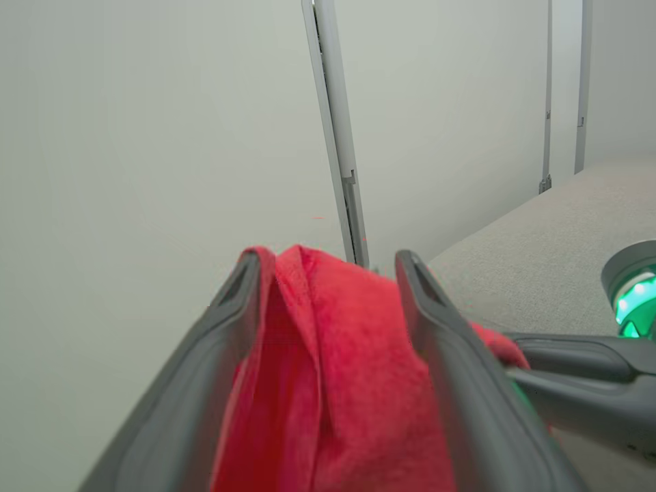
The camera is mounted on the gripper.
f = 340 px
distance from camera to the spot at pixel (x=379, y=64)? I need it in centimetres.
~74.8 cm
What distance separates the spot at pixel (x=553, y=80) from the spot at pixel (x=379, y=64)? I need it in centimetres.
~100.4 cm
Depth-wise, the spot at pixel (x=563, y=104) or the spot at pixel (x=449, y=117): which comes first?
The spot at pixel (x=449, y=117)
